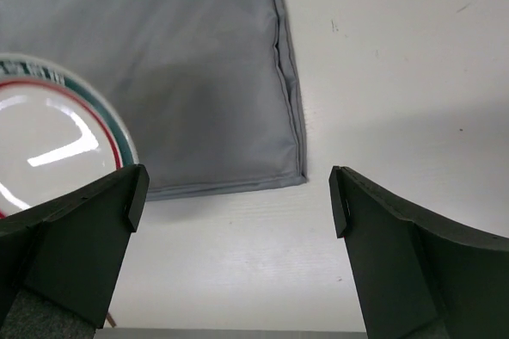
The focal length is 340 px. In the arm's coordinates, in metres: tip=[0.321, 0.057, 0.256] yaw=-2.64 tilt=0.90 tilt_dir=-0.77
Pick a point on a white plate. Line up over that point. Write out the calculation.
White plate: pixel (46, 136)
Going straight down, the gripper lands at: (323, 141)
Gap right in the picture: about -0.232 m
Gap up in the picture: about 0.009 m
Picture right, in the arm's axes = (cos(yaw), sin(yaw)) = (cos(-2.64), sin(-2.64)) = (-0.877, -0.481)
Picture up, in the arm's axes = (-sin(yaw), cos(yaw)) = (0.481, -0.877)
Move = gap right * picture right + gap up * picture up = -0.232 * (-0.877, -0.481) + 0.009 * (0.481, -0.877) = (0.208, 0.104) m
Goal = tip + move = (0.321, 0.057) + (0.208, 0.104) = (0.529, 0.161) m
Length of the move = sqrt(0.208^2 + 0.104^2) = 0.233 m
Already lined up (within 0.02 m)? 0.233 >= 0.02, so no
